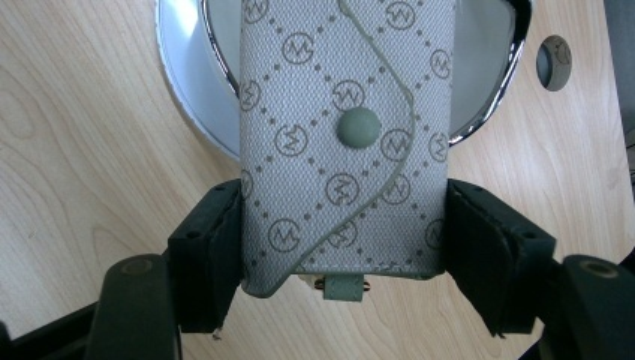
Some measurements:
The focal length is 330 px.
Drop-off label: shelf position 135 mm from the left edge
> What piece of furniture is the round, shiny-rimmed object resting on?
A wooden table
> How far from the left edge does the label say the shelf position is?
135 mm
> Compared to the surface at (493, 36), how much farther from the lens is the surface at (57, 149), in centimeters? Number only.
3.4
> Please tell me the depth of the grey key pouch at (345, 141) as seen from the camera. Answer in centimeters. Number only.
8.3
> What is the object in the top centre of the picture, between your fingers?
A patterned wallet or pouch
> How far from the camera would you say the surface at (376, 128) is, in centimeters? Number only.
8.2
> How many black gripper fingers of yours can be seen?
Two
